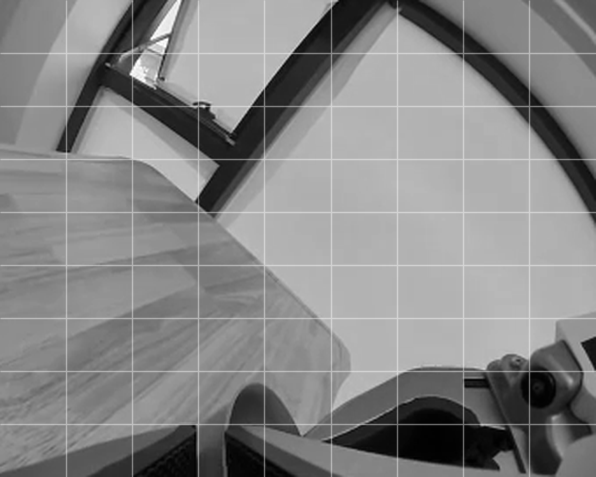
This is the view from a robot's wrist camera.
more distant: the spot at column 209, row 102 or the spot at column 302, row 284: the spot at column 209, row 102
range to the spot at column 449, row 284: 0.947m
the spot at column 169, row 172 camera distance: 1.061m
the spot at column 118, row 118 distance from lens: 1.089m
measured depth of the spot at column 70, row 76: 0.904m
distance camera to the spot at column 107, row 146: 1.112m
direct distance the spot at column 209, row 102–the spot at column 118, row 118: 0.463m
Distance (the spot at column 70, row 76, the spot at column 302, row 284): 1.439m
